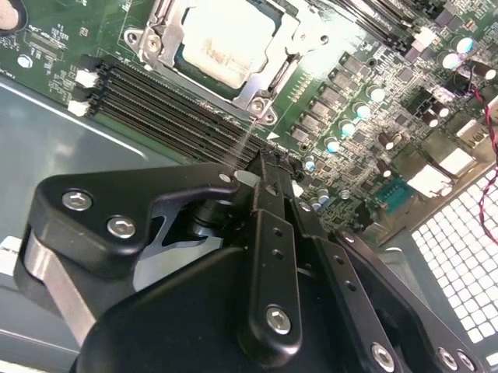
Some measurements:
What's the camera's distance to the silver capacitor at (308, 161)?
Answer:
21.1 centimeters
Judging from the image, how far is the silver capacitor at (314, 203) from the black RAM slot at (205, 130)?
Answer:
9.6 centimeters
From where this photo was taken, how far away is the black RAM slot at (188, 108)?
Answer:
19.8 centimeters
